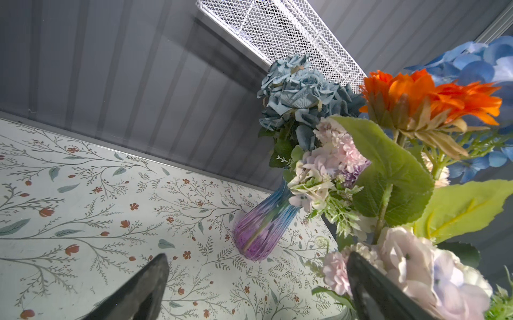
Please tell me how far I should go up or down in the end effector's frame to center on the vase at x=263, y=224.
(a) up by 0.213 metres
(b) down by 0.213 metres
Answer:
(b)
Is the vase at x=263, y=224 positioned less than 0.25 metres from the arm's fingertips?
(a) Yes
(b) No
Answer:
(b)
